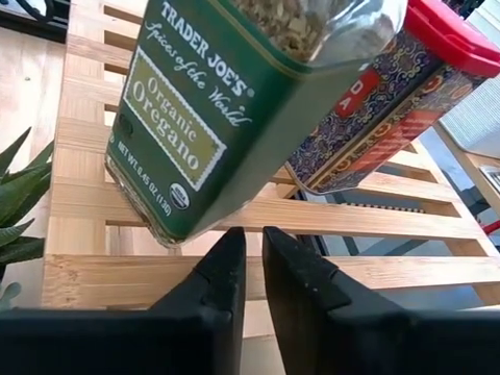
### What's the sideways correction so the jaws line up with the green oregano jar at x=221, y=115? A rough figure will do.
1 cm left

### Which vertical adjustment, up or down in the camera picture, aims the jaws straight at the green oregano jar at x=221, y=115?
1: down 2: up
2

